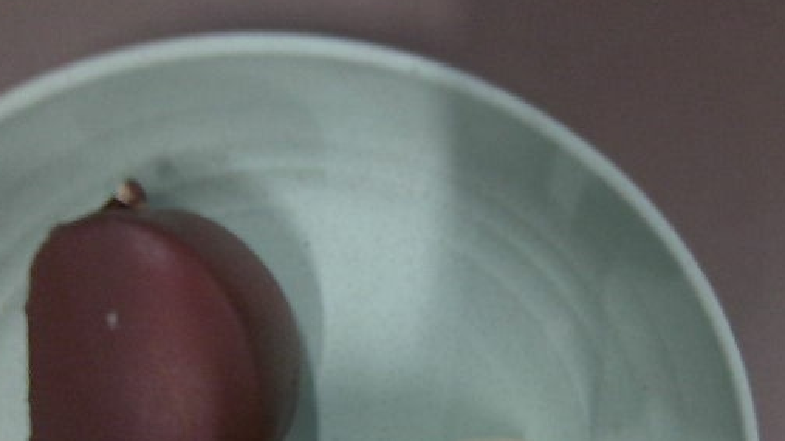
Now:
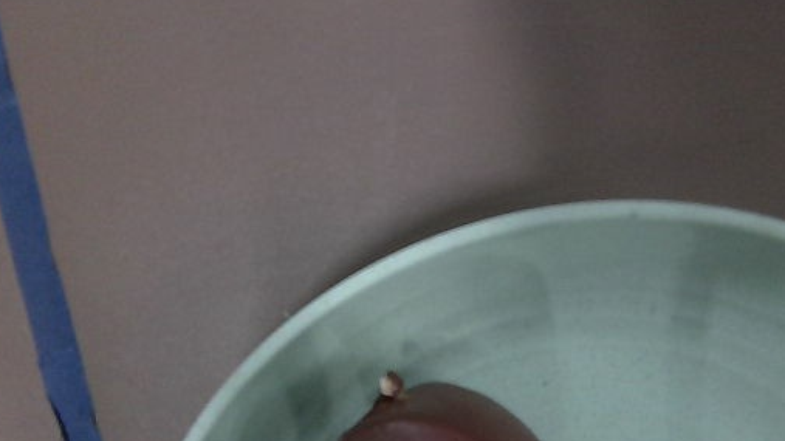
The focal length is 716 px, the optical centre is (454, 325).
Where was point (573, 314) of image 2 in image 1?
[347, 178]
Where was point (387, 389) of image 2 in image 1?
[124, 196]
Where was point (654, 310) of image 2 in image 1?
[427, 192]
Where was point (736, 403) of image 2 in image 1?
[486, 304]
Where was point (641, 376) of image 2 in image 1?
[403, 258]
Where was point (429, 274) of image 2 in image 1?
[195, 84]
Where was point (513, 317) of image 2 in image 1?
[285, 164]
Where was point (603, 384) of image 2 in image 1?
[364, 257]
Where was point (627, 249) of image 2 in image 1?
[408, 117]
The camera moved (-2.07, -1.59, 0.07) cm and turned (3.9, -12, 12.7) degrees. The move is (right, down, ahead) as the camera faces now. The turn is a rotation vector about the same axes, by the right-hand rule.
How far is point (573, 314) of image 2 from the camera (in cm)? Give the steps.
Same point in image 1: (347, 178)
Lens distortion: small
Without the rotation = (347, 178) rotated by (-3.9, 12, -12.7) degrees = (473, 240)
Parallax in x = 473 - 573 = -100 px
Pixels from centre = 473 - 454 = 19 px
Depth = (focal length * move right - pixels from centre * move ahead) / parallax = (716 * (-2.07) - 19 * 0.07) / (-100) = (-1482.12 - 1.33) / (-100) = -1483.45 / (-100) = 14.8 cm
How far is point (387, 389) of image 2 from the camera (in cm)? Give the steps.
Same point in image 1: (124, 196)
Lens distortion: small
Without the rotation = (124, 196) rotated by (-3.9, 12, -12.7) degrees = (279, 307)
Parallax in x = 279 - 387 = -108 px
Pixels from centre = 279 - 454 = -175 px
Depth = (focal length * move right - pixels from centre * move ahead) / parallax = (716 * (-2.07) - (-175) * 0.07) / (-108) = (-1482.12 - (-12.25)) / (-108) = -1469.87 / (-108) = 13.6 cm
